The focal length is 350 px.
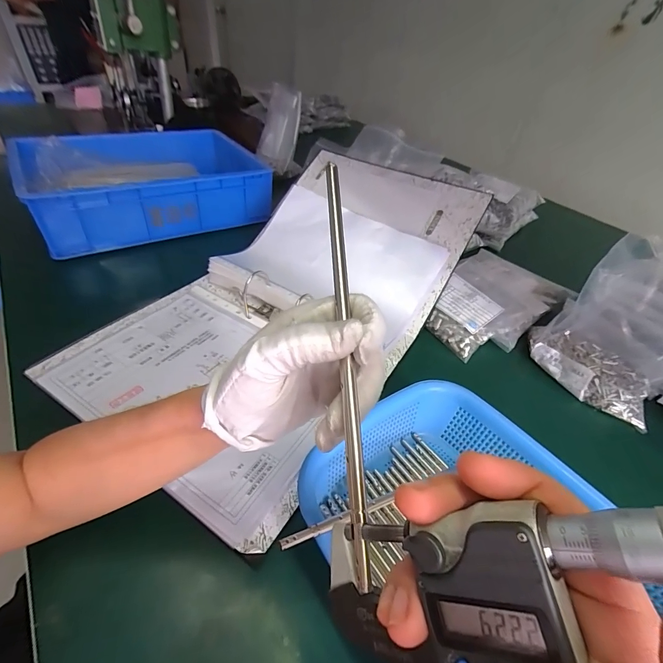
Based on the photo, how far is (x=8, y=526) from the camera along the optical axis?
9.05 inches

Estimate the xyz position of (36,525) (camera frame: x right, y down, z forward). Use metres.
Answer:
(-0.209, 0.137, 0.246)

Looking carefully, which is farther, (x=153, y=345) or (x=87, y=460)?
(x=153, y=345)

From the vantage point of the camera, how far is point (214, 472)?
332 millimetres

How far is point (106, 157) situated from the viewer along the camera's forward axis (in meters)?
0.700

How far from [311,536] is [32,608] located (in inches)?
8.25

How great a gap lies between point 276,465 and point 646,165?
6.417 ft

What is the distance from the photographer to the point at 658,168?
1.437 m

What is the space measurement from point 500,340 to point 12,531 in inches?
21.78

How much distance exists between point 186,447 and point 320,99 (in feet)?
4.163

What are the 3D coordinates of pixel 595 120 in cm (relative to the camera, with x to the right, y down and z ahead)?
(120.8, -96.7, 159.1)

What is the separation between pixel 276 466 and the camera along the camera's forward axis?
34.4 cm

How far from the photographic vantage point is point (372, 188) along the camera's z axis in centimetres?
63.1

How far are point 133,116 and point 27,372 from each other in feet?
2.669

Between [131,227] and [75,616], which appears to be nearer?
[75,616]

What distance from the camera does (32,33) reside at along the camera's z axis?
1.770 metres

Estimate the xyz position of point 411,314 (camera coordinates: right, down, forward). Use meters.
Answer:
(0.121, -0.025, 0.525)

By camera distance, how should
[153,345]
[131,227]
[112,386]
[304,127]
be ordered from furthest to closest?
1. [304,127]
2. [131,227]
3. [153,345]
4. [112,386]

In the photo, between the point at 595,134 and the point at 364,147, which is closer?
the point at 364,147

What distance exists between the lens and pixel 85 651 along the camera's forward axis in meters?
0.245

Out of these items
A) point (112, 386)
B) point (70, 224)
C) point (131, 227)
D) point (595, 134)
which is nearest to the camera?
point (112, 386)

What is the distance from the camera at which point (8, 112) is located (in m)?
1.028

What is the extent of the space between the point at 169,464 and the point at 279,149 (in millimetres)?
828
